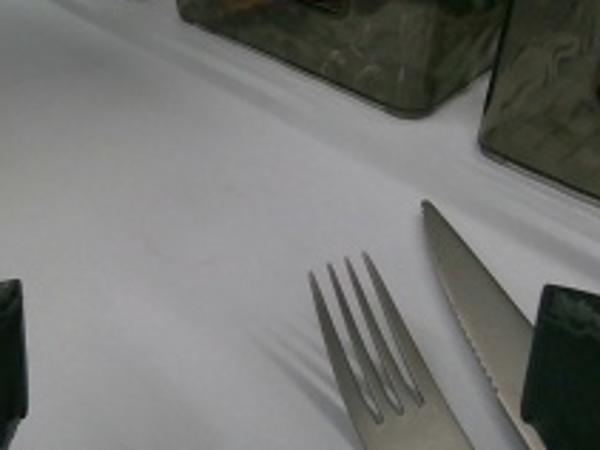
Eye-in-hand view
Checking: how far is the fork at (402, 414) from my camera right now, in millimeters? That's 149 mm.
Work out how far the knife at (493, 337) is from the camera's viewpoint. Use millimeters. About 166 mm.
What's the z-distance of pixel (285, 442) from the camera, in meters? Close to 0.145 m.
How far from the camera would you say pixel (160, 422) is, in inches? That's 5.8 in.
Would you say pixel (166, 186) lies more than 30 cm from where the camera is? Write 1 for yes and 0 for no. 0
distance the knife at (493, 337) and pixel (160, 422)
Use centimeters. Roughly 8.8 cm in a straight line.
